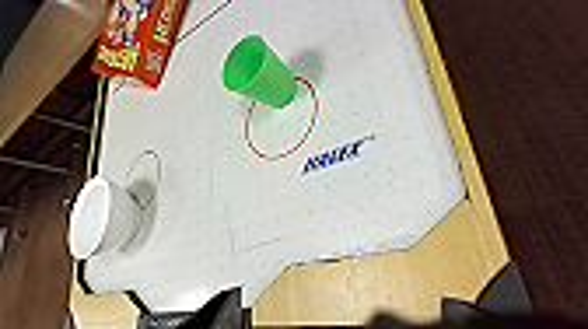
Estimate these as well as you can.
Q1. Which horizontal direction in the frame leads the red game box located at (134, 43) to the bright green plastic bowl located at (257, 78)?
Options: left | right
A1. right

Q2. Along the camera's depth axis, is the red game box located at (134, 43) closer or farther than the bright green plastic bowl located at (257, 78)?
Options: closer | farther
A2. farther

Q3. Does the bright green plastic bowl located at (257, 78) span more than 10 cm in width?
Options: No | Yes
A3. No

